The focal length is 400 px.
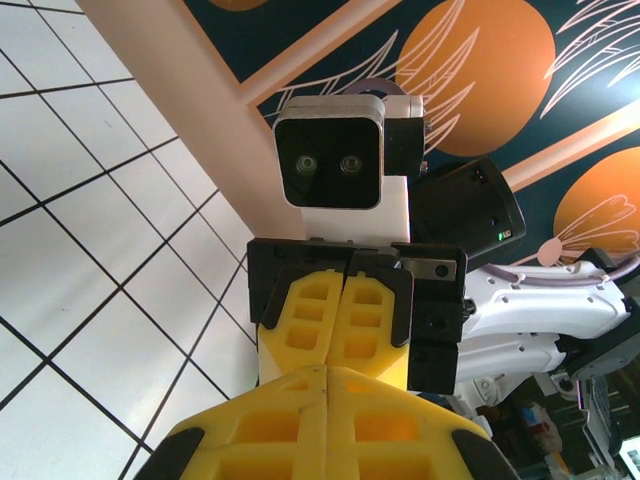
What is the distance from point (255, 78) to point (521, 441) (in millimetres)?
3781

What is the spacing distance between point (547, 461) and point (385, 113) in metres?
3.73

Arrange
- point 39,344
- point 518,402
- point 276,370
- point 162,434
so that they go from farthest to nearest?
point 518,402
point 162,434
point 39,344
point 276,370

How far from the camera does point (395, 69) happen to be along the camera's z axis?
60.3cm

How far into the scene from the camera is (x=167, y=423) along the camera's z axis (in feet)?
1.16

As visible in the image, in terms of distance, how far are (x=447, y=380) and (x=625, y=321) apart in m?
0.29

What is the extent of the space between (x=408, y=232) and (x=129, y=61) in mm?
581

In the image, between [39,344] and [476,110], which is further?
[476,110]

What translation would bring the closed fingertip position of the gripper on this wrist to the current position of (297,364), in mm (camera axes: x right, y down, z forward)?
(-8, 3, 28)

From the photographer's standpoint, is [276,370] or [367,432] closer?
[367,432]

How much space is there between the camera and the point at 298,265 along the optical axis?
0.543 feet

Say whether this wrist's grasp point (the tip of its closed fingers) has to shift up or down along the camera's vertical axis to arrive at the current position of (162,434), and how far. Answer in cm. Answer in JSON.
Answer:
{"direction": "down", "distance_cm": 13.3}

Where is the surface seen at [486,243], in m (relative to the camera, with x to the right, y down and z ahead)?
(0.108, 0.001, 0.253)

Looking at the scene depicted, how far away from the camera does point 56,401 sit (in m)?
0.28

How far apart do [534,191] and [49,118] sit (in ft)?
2.28

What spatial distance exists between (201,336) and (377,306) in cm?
35.0

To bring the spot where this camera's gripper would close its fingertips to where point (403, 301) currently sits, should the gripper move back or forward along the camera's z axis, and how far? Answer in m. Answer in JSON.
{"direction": "forward", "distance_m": 0.048}

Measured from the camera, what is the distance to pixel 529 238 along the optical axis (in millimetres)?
701

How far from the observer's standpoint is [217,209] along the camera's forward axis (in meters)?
0.61

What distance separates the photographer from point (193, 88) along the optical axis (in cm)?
63.8

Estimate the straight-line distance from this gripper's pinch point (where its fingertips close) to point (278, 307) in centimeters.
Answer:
5.3

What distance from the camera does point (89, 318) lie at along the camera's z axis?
33.6 centimetres

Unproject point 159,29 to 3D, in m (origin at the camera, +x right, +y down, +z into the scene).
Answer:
(-0.244, -0.328, 0.604)

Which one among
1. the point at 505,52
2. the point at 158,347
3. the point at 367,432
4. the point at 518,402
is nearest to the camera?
the point at 367,432

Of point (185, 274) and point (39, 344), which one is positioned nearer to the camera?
point (39, 344)

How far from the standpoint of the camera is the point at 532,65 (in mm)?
581

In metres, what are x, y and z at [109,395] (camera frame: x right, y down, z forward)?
(-0.169, 0.124, 0.318)
